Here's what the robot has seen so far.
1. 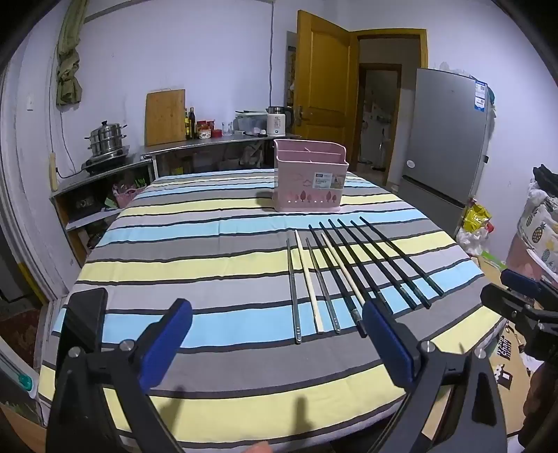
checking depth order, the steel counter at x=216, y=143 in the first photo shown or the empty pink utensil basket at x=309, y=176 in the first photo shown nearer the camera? The empty pink utensil basket
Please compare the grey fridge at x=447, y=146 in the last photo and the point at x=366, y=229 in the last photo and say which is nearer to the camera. The point at x=366, y=229 in the last photo
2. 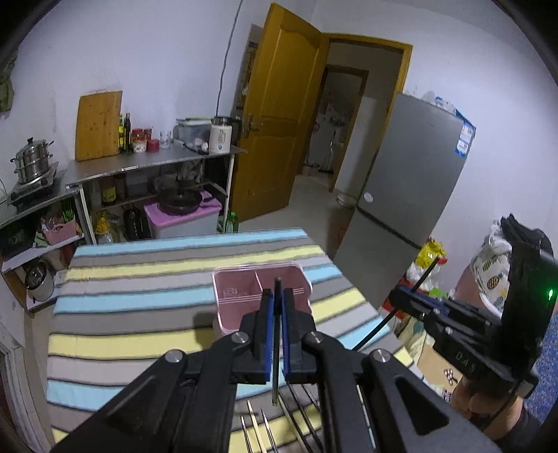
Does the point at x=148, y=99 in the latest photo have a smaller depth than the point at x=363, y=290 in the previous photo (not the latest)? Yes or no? No
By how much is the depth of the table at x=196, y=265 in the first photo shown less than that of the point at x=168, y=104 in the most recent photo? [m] 0.889 m
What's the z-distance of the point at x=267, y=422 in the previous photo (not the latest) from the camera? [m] Around 0.130 m
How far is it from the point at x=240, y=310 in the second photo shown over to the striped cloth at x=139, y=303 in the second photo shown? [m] Around 0.235 m
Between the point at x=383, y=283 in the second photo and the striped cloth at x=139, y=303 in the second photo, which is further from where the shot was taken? The point at x=383, y=283 in the second photo
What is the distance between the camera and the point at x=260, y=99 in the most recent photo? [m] Around 1.354 m
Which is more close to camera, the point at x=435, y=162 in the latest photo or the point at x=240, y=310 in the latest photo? The point at x=240, y=310 in the latest photo
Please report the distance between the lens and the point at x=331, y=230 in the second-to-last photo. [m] Around 0.388 m
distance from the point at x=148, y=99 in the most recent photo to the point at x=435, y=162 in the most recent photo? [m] Around 1.822 m
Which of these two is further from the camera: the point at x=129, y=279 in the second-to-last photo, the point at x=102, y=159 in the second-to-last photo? The point at x=102, y=159 in the second-to-last photo
